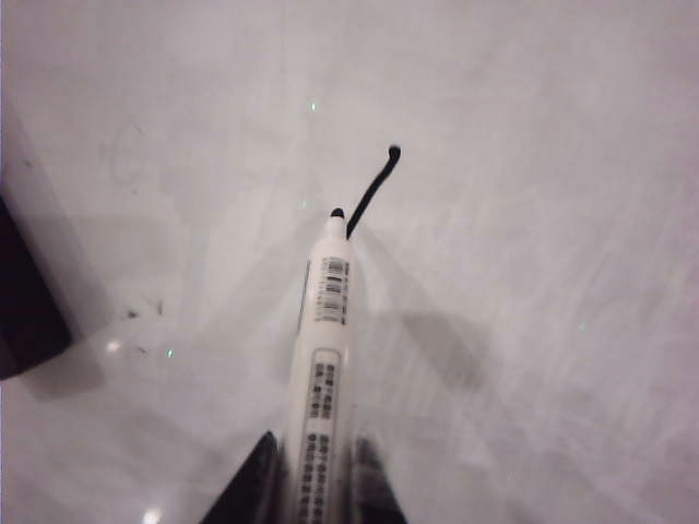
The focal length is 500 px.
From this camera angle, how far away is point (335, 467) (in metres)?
0.091

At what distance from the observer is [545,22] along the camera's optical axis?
0.144 m

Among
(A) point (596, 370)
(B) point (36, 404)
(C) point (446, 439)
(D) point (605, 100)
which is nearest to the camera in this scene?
(D) point (605, 100)

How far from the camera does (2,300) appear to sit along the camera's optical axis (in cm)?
19.9

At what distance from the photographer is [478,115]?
155mm

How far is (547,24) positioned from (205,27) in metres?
0.110

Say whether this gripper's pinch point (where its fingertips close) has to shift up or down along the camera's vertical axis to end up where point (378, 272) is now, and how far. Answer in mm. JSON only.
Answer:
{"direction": "up", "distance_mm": 33}

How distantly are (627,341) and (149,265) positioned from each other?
0.584 ft

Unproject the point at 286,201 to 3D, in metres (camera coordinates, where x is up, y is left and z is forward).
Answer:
(0.021, 0.025, 0.179)

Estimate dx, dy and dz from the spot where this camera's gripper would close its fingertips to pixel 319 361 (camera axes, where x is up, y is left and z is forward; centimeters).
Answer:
(1.5, -0.1, 1.3)

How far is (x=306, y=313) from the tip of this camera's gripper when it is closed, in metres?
0.035

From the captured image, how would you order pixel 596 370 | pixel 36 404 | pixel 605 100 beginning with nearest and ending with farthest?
1. pixel 605 100
2. pixel 596 370
3. pixel 36 404

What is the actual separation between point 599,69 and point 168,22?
0.460 feet

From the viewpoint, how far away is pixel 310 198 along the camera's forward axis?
0.579 ft

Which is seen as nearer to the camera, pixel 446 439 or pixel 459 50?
pixel 459 50

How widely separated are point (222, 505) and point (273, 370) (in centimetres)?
12.5

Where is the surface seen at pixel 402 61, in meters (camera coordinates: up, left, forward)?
(0.063, -0.015, 0.157)

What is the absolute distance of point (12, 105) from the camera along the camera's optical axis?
0.647 feet

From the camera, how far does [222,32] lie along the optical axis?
6.63 inches

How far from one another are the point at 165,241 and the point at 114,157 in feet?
0.122

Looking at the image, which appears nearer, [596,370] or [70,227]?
[596,370]

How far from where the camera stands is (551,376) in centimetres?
17.2

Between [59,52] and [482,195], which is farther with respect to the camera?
[59,52]

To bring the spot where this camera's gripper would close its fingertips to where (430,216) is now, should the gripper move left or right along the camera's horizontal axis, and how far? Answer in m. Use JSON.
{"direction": "right", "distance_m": 0.034}

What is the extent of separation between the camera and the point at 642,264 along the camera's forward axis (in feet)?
0.509

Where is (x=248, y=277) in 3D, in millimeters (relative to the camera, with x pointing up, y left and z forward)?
(-7, 41, 192)

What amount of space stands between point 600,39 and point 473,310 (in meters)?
0.091
